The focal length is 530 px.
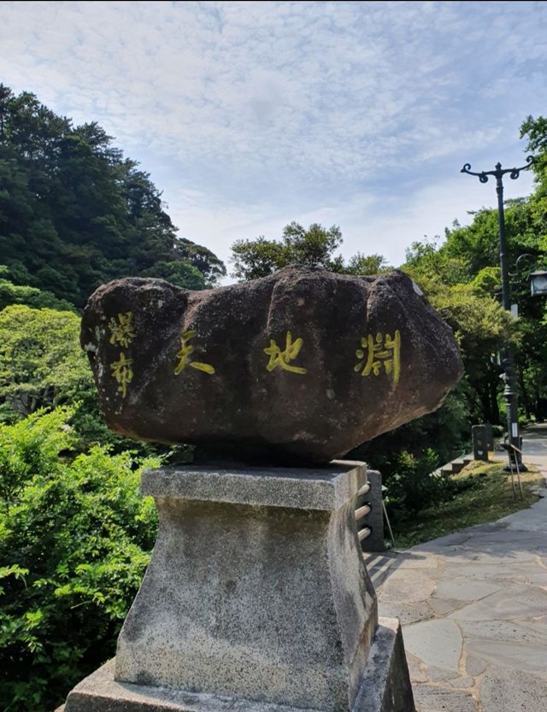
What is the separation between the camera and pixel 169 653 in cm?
216

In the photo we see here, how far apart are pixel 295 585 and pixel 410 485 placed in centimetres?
760

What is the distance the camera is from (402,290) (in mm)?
2230

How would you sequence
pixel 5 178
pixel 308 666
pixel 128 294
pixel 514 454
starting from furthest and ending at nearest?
pixel 5 178
pixel 514 454
pixel 128 294
pixel 308 666

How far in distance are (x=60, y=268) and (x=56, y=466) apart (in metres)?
23.3

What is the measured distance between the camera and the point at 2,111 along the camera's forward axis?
3162cm

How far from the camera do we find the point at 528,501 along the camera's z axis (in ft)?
26.4

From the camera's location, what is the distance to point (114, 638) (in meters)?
3.31

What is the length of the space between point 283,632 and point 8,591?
6.93ft

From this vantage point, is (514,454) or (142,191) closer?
(514,454)

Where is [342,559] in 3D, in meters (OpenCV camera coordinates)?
(0.30, 0.89, 2.30)

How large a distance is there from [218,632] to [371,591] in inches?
34.1

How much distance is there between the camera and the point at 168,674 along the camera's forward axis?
2.16m

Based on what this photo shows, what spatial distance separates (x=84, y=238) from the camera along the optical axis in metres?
30.8

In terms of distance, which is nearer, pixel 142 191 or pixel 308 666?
pixel 308 666

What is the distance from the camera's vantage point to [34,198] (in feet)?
95.5

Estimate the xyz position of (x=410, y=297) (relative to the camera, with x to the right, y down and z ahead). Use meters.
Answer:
(0.58, -0.25, 2.25)

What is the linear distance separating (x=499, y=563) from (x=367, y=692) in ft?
13.0

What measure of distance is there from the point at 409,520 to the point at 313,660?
7.33 m

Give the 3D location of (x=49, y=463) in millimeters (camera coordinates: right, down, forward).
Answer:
(-1782, 858, 4211)

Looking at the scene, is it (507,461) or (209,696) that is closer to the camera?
(209,696)

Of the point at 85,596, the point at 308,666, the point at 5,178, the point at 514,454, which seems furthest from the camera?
the point at 5,178

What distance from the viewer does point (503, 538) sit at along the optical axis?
6.30m
